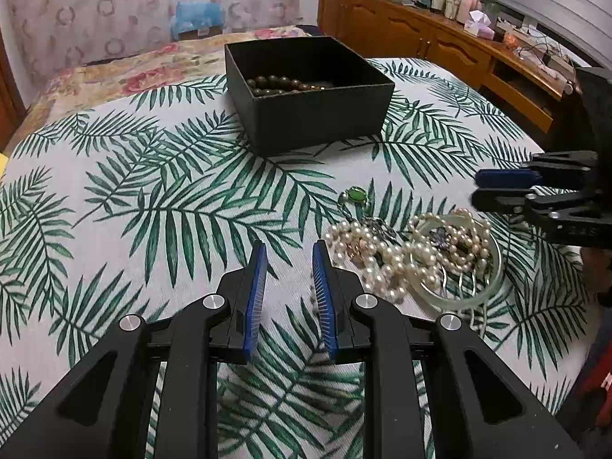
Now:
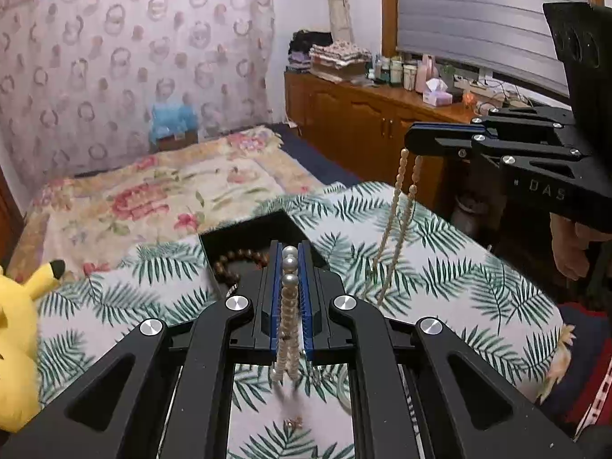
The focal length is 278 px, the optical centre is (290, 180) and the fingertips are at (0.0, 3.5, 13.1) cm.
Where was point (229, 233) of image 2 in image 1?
[263, 53]
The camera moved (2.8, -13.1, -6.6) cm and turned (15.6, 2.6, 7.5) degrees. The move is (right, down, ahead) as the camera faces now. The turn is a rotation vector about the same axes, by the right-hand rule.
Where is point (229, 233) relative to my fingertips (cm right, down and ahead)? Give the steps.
Match in image 1: (263, 53)
Lens distortion: too large to triangulate
Estimated depth ≈ 37.5 cm
Right of the camera ≈ -8.4 cm
Down from the camera ≈ 7.4 cm
Offset = (right, down, depth) - fingertips = (-8.4, 7.4, 37.5) - (0.0, 3.5, 13.1) = (-8.4, 3.9, 24.4) cm
Would the fingertips close on that exact spot? no
